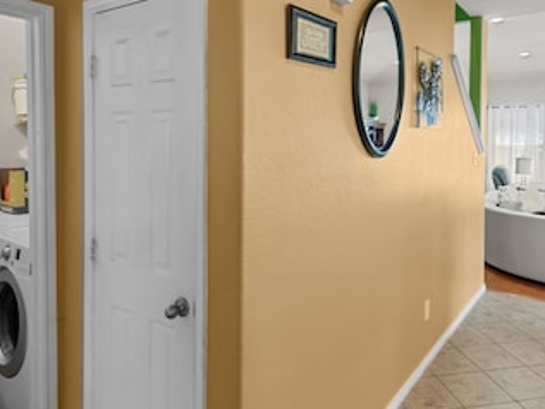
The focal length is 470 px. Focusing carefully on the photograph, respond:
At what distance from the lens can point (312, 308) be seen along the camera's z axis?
1743 millimetres

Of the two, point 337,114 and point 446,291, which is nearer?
point 337,114

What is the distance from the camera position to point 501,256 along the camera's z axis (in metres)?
4.89

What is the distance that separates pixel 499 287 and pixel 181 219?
386 centimetres

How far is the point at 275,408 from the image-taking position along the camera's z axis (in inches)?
63.4

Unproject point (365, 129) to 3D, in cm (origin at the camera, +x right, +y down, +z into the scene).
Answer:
(40, -32, 192)

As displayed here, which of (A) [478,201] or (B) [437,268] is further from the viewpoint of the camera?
(A) [478,201]

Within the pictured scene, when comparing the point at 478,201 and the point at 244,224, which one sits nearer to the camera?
the point at 244,224

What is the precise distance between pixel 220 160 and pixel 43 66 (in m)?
0.97

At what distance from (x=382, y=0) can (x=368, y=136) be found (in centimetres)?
63

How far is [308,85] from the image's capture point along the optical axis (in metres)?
1.60

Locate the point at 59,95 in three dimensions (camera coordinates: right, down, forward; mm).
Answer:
(-849, -452, 1950)

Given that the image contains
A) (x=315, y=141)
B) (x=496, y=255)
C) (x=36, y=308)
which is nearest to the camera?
(x=315, y=141)

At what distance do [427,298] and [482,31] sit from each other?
255 cm

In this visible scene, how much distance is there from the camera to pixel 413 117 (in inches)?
97.4

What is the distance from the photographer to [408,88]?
2400 millimetres

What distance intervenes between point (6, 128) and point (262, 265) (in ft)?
8.95

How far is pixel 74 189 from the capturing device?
6.45ft

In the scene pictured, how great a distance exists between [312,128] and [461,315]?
2.62 meters

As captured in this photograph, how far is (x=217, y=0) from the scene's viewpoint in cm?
136

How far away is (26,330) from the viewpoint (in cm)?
225

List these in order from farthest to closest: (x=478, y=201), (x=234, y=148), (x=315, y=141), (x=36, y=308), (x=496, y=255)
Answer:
1. (x=496, y=255)
2. (x=478, y=201)
3. (x=36, y=308)
4. (x=315, y=141)
5. (x=234, y=148)

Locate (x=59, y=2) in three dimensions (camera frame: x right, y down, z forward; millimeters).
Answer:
(-854, -826, 1908)
